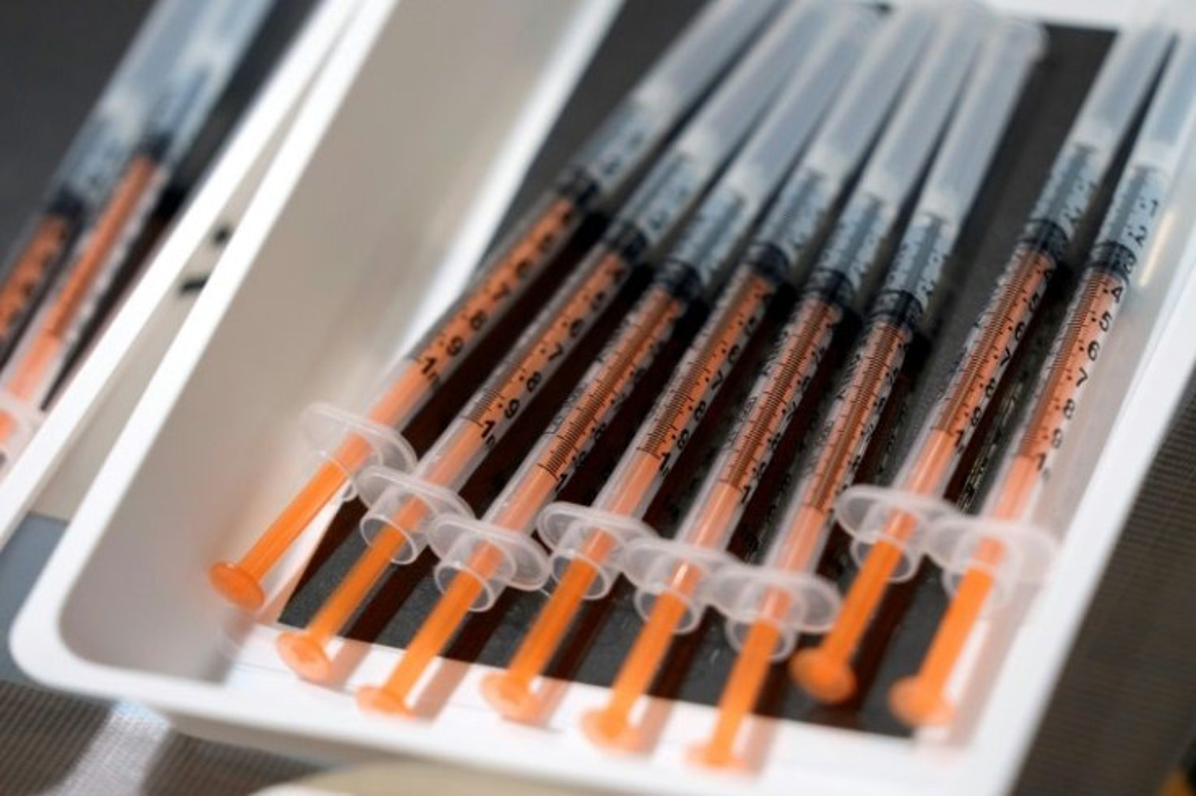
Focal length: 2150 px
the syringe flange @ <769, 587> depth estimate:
32.9 centimetres
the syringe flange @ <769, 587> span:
2.0 centimetres
